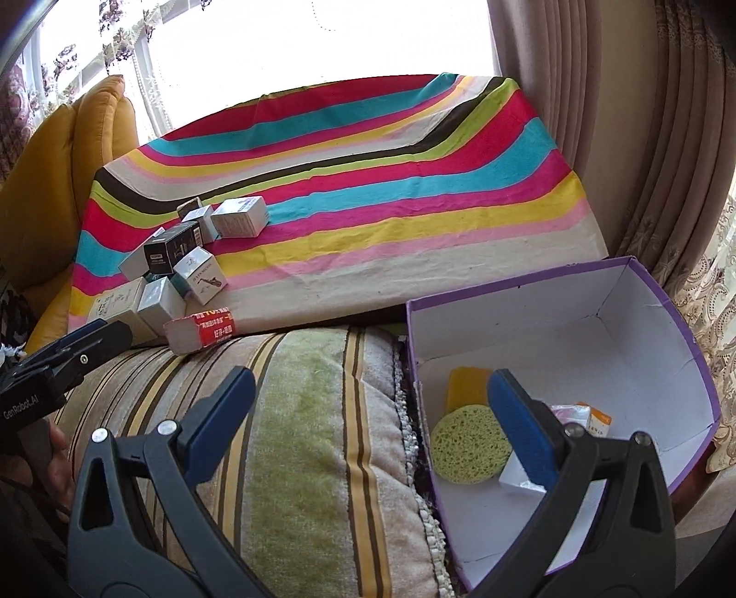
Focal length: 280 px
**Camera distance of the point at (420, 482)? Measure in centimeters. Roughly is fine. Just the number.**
14

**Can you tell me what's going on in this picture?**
A gripper is held over a striped cushion, with a pile of small boxes on one side and an open white box with purple edges holding sponges and small cartons on the other, in front of a bright window.

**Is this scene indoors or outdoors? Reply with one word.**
Indoors

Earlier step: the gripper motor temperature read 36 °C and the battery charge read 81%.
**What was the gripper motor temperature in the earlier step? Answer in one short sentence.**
The gripper motor temperature was 36 °C.

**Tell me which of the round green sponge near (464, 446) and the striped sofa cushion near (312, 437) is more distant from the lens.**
round green sponge

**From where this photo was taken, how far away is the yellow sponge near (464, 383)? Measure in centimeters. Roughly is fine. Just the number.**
26

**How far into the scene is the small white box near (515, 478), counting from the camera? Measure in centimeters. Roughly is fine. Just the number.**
18

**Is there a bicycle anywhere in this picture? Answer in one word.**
No

